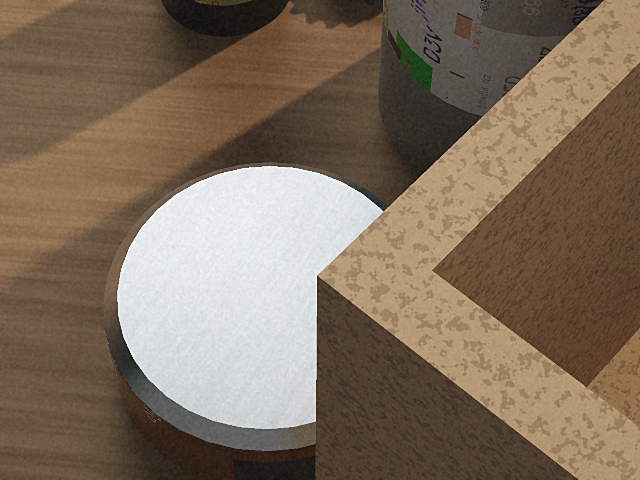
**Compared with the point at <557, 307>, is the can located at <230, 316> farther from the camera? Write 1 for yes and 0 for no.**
1

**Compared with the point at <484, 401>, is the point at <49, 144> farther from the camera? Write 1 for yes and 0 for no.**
1

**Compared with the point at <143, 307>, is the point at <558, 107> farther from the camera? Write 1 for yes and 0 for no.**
0

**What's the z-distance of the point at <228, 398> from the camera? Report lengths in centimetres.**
roughly 38.3 cm

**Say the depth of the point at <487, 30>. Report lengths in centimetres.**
roughly 39.2 cm

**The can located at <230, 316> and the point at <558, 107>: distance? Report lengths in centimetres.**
roughly 15.2 cm

